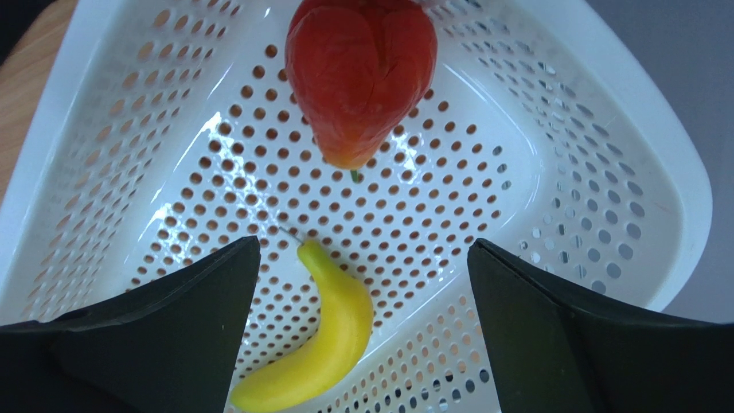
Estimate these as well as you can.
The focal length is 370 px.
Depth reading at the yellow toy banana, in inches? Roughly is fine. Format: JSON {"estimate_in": 9}
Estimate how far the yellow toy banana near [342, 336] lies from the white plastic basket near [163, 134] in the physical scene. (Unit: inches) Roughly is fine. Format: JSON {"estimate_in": 6}
